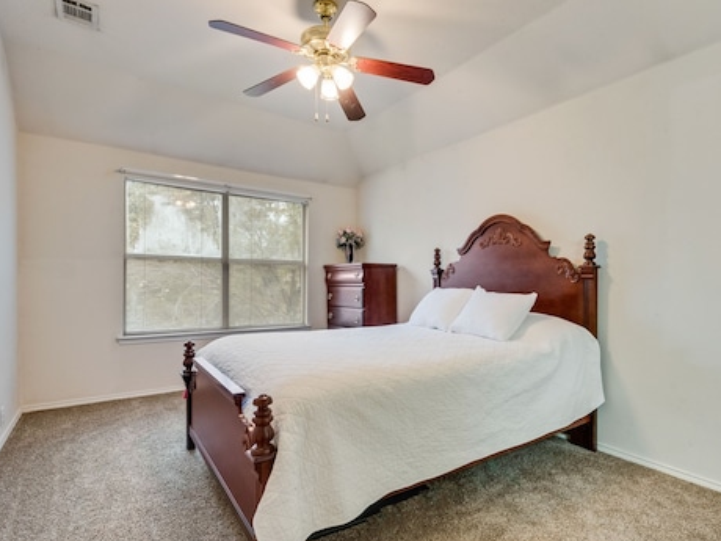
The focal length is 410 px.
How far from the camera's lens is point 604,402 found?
2.61 m

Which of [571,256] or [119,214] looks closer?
[571,256]

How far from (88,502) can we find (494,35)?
12.0 ft

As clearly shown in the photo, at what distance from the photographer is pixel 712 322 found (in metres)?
2.10

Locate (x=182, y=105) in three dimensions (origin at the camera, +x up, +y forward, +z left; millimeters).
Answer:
(1516, 3999, 1598)

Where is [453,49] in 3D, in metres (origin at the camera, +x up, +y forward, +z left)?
(1.60, 2.90, -0.69)

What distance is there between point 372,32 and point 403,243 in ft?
7.68

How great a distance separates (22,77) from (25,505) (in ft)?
10.1

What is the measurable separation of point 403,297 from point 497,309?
6.25ft

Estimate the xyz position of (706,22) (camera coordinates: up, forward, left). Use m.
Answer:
(1.36, 2.03, -1.90)

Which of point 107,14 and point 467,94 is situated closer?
point 107,14

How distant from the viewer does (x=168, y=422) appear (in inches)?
137

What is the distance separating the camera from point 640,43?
2.29 meters

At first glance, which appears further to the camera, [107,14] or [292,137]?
[292,137]

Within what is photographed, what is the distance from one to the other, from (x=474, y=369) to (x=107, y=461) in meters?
2.39

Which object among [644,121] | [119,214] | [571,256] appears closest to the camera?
[644,121]

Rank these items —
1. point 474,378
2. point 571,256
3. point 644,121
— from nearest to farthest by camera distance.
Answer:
point 474,378 → point 644,121 → point 571,256

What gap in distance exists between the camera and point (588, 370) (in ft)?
8.27

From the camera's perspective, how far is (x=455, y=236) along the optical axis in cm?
391

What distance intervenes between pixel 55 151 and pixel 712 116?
507 centimetres

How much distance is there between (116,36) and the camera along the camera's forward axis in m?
3.08

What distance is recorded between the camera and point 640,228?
2.43 m

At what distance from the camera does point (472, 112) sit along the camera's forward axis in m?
3.46
